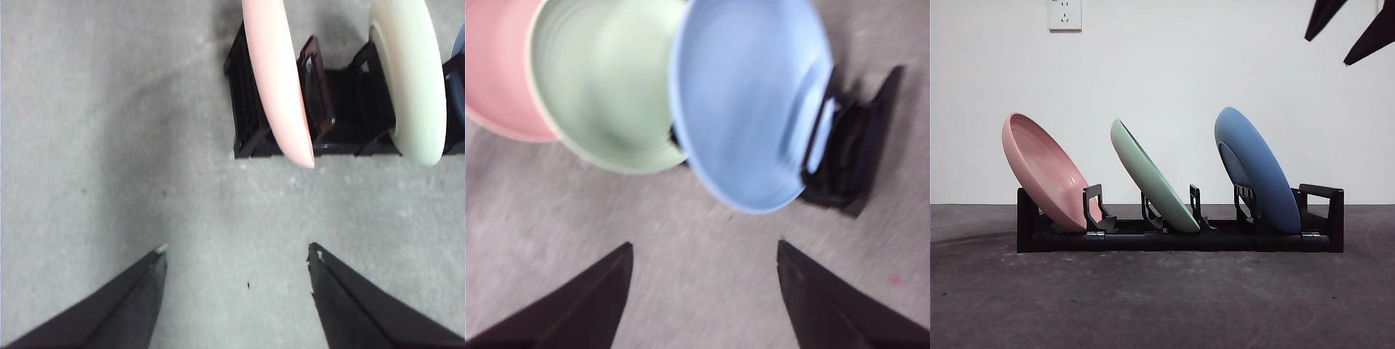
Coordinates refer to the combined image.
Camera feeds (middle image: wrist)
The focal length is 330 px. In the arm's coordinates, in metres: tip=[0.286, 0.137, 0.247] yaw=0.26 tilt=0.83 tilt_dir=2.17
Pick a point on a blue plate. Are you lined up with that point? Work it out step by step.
Blue plate: pixel (748, 102)
Where the gripper would land if lowered straight down: (780, 289)
Offset right in the image ≈ -0.004 m
Offset up in the image ≈ 0.153 m
Image right, in the arm's axes = (cos(yaw), sin(yaw)) = (cos(0.26), sin(0.26)) = (0.966, 0.257)
Image up, in the arm's axes = (-sin(yaw), cos(yaw)) = (-0.257, 0.966)
Move = offset right · image right + offset up · image up = -0.004 · (0.966, 0.257) + 0.153 · (-0.257, 0.966) = (-0.043, 0.147) m
Goal = tip + move = (0.286, 0.137) + (-0.043, 0.147) = (0.243, 0.284) m
Length of the move = √((-0.043)² + 0.147²) = 0.153 m
Lined up (within 0.02 m)? 0.153 ≥ 0.02, so no
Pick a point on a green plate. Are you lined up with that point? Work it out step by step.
Green plate: pixel (604, 80)
Where the gripper would land if lowered straight down: (780, 289)
Offset right in the image ≈ -0.145 m
Offset up in the image ≈ 0.194 m
Image right, in the arm's axes = (cos(yaw), sin(yaw)) = (cos(0.26), sin(0.26)) = (0.966, 0.257)
Image up, in the arm's axes = (-sin(yaw), cos(yaw)) = (-0.257, 0.966)
Move = offset right · image right + offset up · image up = -0.145 · (0.966, 0.257) + 0.194 · (-0.257, 0.966) = (-0.190, 0.150) m
Goal = tip + move = (0.286, 0.137) + (-0.190, 0.150) = (0.096, 0.287) m
Length of the move = √((-0.190)² + 0.150²) = 0.242 m
Lined up (within 0.02 m)? 0.242 ≥ 0.02, so no
